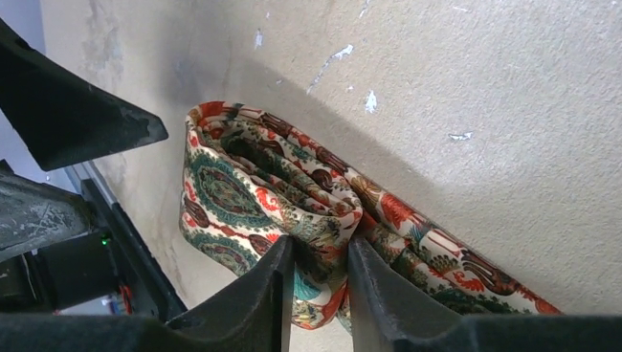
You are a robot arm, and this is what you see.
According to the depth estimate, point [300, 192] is 6.0 inches from the camera.
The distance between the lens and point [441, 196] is 5.2 inches.
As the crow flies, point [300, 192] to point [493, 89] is 2.9 inches.
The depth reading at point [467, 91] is 4.7 inches.
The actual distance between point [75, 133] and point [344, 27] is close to 6.3 inches.
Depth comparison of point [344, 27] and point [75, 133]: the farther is point [75, 133].
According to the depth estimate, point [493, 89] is 4.5 inches from the camera.
